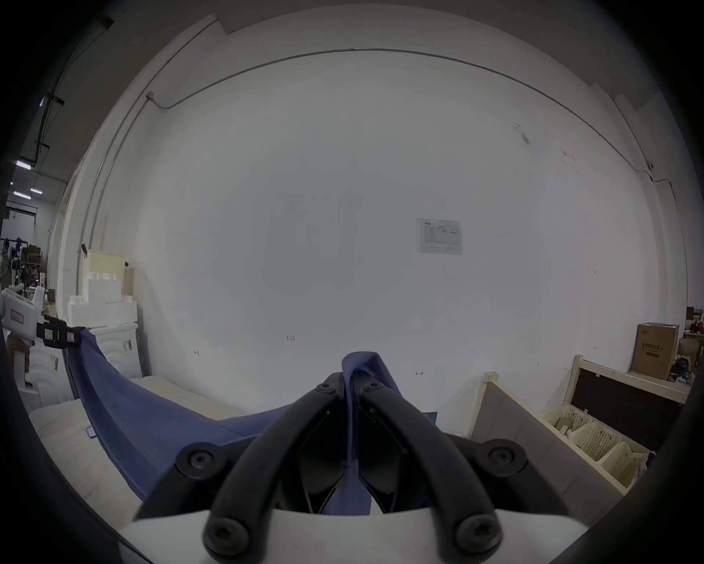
The 3D distance between pixel [384, 240] and pixel [349, 113] comes to 82 centimeters.
The camera sees pixel [299, 213] at a depth of 96 centimeters.
Depth comparison of pixel [475, 394] and pixel [210, 286]: the farther is pixel [210, 286].
The actual distance between pixel [210, 286] and pixel [440, 157] is close to 143 centimeters.
The camera is separated from pixel [242, 205] by 99 centimeters.
Taking depth into account, pixel [475, 394] and pixel [242, 205] are 158 centimeters apart.
The range from the camera to pixel [384, 240] is 92 centimeters.
